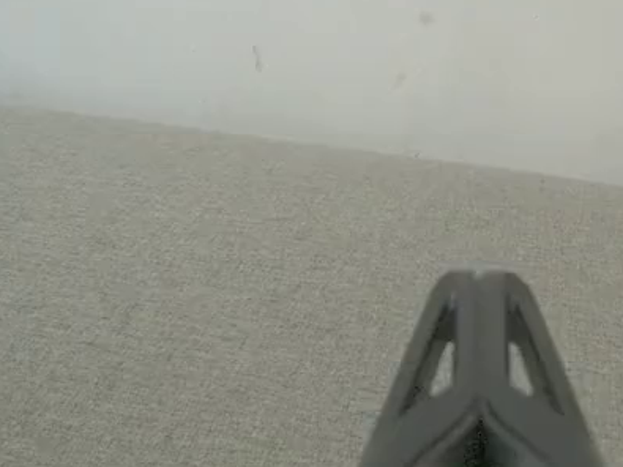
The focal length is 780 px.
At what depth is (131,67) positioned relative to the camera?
0.631 meters

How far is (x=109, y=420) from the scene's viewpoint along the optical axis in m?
0.296

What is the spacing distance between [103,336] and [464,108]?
32.0 cm

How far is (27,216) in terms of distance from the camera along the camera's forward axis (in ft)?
1.348

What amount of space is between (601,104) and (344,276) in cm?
26.4

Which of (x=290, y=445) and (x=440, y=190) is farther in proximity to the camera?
(x=440, y=190)

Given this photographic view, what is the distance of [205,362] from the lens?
0.318 metres

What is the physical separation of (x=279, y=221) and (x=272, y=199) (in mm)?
22

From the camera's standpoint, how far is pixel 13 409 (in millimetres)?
303

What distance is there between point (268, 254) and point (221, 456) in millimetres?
123

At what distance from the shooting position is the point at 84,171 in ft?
1.493

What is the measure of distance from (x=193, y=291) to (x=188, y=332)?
2.9cm

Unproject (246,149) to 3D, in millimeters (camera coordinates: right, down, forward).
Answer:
(-37, -51, 484)

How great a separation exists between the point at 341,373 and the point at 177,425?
63 mm

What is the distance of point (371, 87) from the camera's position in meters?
0.570

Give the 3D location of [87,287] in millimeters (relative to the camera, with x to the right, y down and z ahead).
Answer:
(-94, 23, 360)

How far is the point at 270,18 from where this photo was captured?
568 millimetres

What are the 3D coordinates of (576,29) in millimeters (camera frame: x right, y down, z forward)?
(173, -138, 494)

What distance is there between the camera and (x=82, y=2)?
0.614 metres
